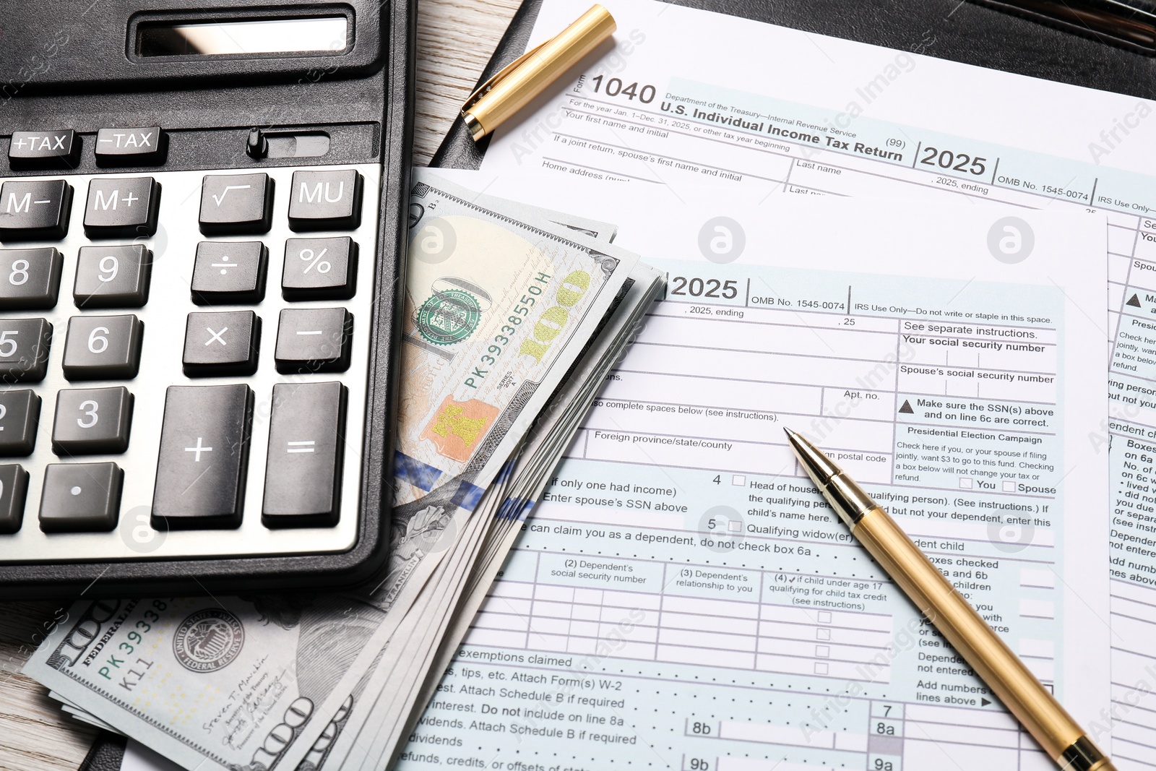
As far as I can tell, the number 6 button at (103, 347) is 26 centimetres from the camera.
The real-world distance between the number 6 button at (103, 347) and the spot at pixel (931, 69) is approximately 24 centimetres.
In camera coordinates, the pen clip at (498, 77) has a depth of 32 centimetres.
The direct distance between the spot at pixel (968, 408) and the pen clip at (498, 77) works out to 16 centimetres.
The spot at pixel (968, 408) sits 29 centimetres from the camera.
From where the picture was taken, the spot at pixel (436, 170) is about 31 centimetres away.
From where the picture was taken, the spot at pixel (995, 436) is about 28 centimetres away.
